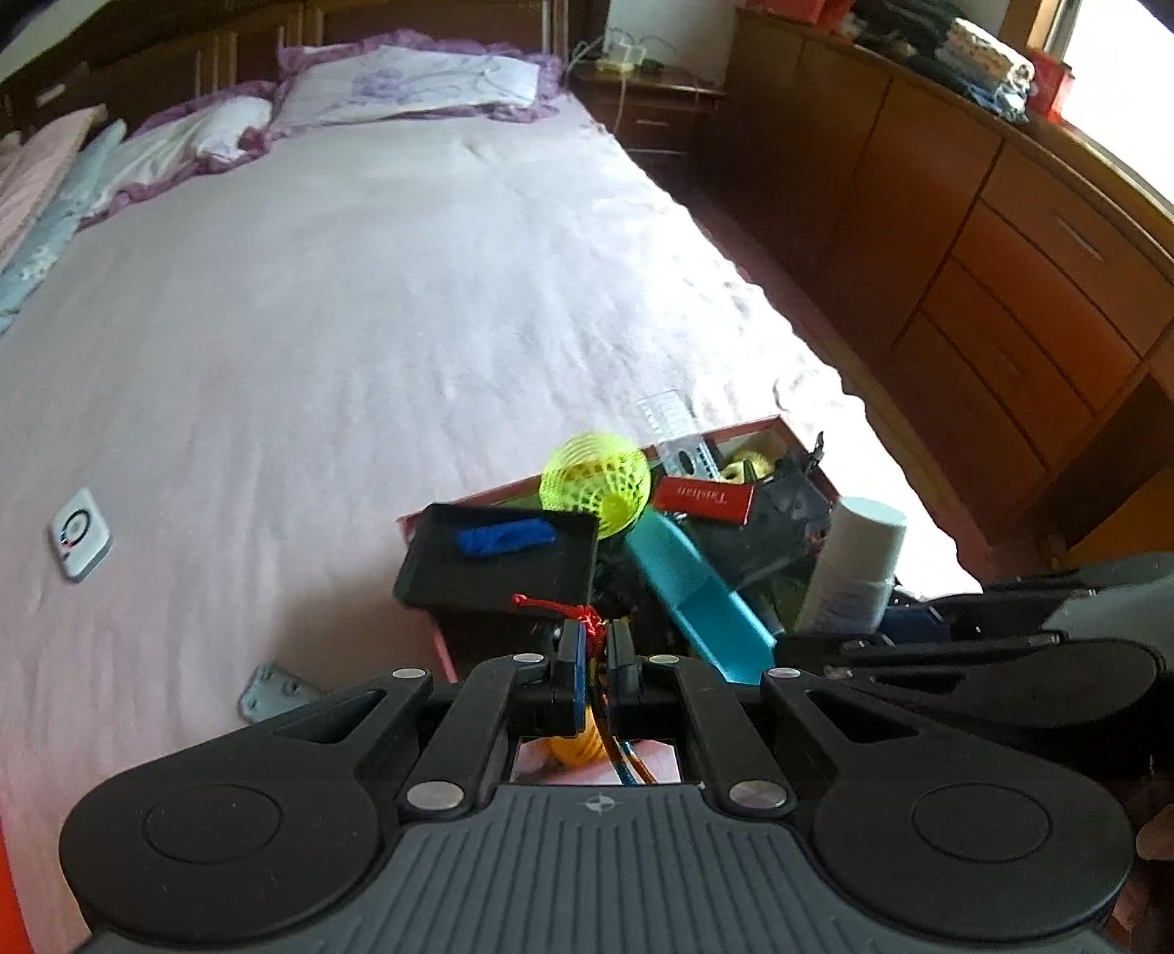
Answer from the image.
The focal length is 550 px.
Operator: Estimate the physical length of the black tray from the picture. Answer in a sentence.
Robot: The longest visible dimension of the black tray is 9.8 cm.
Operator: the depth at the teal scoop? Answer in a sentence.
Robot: The distance between the lens and the teal scoop is 28.4 cm.
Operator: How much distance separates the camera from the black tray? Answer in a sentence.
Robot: Judging by eye, the black tray is 27.3 cm from the camera.
